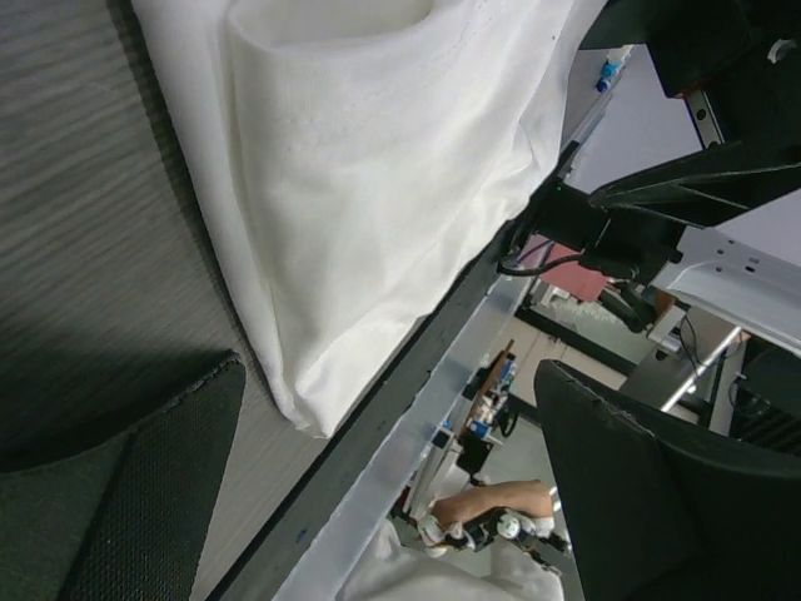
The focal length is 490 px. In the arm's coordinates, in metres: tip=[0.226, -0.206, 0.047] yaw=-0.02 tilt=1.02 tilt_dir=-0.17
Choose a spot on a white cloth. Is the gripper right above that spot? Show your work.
White cloth: at (366, 138)
Spot straight below the gripper: (334, 332)
Error right in the image ≈ 0.019 m
Error up in the image ≈ 0.063 m
Image right, in the arm's axes = (cos(yaw), sin(yaw)) = (cos(-0.02), sin(-0.02)) = (1.000, -0.020)
Image up, in the arm's axes = (-sin(yaw), cos(yaw)) = (0.020, 1.000)
Move = error right × image right + error up × image up = 0.019 × (1.000, -0.020) + 0.063 × (0.020, 1.000) = (0.020, 0.063) m
Target = tip + move = (0.226, -0.206) + (0.020, 0.063) = (0.246, -0.143) m
Distance to move = √(0.020² + 0.063²) = 0.066 m
Lined up (within 0.02 m)? 0.066 ≥ 0.02, so no
